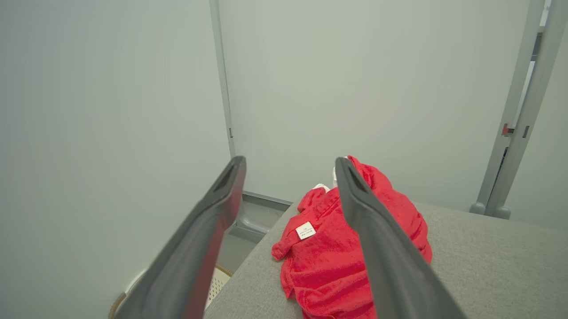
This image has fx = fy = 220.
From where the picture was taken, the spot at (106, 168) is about 45.9 cm away.
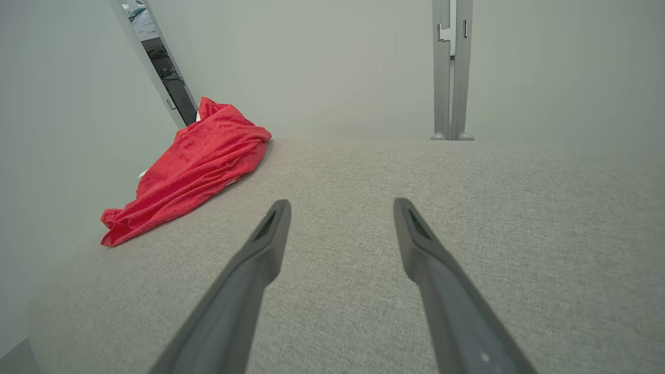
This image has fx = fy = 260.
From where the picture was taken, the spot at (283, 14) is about 71.0 cm away.
